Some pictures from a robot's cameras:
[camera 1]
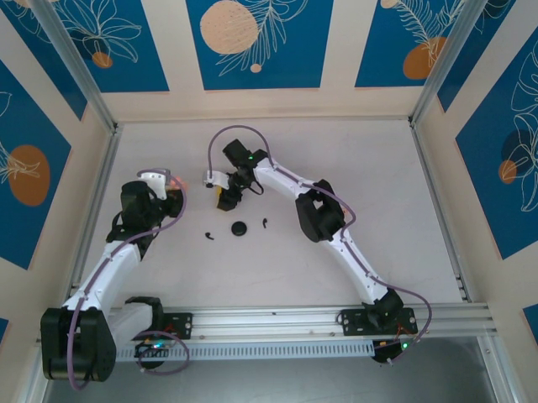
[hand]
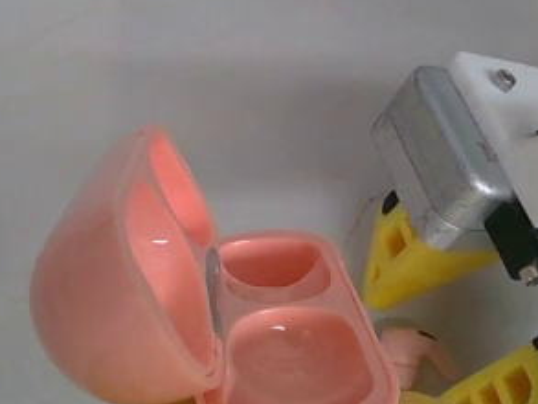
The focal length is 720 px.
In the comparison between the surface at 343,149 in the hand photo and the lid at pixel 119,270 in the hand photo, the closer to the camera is the lid at pixel 119,270 in the hand photo.
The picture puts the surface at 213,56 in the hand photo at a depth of 32.8 cm.
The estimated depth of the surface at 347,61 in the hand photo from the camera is 34.4 cm.
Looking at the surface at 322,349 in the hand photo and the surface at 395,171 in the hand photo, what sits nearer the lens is the surface at 322,349 in the hand photo.
